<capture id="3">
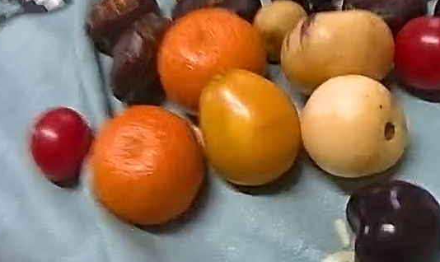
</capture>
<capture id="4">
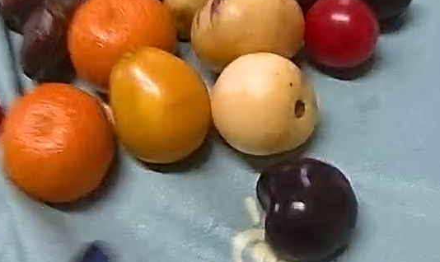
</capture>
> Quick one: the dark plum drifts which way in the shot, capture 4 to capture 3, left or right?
right
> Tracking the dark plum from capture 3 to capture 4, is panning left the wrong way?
no
